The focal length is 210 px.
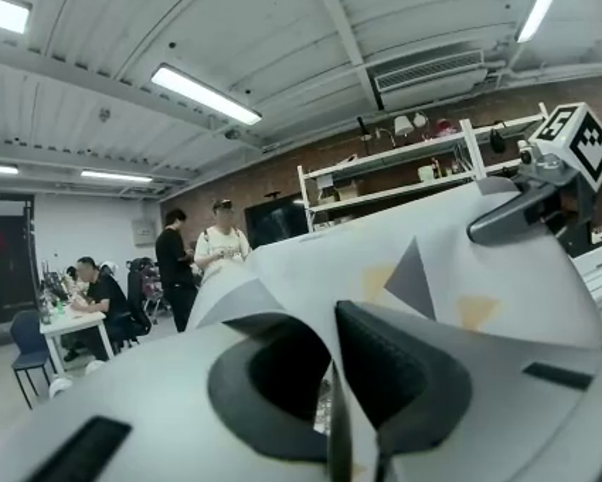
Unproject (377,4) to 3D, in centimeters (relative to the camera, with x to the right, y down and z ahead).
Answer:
(58.2, -194.4, 104.6)

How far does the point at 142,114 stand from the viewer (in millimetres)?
2119

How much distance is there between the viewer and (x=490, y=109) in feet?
6.271

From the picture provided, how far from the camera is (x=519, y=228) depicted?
15.1cm

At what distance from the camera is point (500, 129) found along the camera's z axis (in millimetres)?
1548

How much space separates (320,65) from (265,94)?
781mm

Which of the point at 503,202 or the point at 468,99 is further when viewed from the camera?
the point at 468,99

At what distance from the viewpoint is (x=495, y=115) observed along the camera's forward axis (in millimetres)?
1902

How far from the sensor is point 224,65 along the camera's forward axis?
166.1cm

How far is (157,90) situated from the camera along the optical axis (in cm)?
176.7

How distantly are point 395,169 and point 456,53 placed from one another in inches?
64.58

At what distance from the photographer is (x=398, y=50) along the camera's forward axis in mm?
1560

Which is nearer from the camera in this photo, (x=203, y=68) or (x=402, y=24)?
(x=402, y=24)

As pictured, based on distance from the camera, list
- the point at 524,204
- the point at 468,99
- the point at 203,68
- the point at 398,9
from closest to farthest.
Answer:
the point at 524,204 → the point at 398,9 → the point at 203,68 → the point at 468,99

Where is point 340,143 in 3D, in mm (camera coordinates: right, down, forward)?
(589, -1475, 2994)

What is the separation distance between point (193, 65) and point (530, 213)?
8.304 feet

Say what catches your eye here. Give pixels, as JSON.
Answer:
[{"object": "cloth", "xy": [468, 264]}]

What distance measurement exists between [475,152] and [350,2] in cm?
193.3
